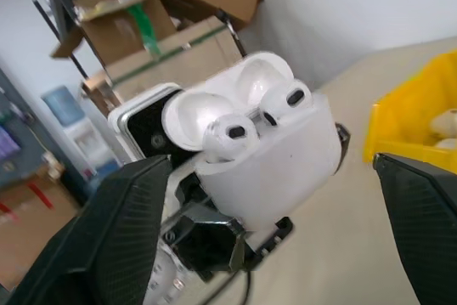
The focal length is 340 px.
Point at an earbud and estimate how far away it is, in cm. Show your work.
Position in the image: (283, 102)
Edge pixels: (263, 118), (305, 86)
Span in pixels = sqrt((305 - 263)^2 + (118 - 86)^2) = 53 px
Real span ≈ 2.0 cm
Distance from the camera = focal length * real span / span in pixels = 340 * 2.0 / 53 = 12.8 cm
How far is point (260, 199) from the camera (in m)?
0.13
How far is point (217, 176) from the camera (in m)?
0.13
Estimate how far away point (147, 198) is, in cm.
8.1
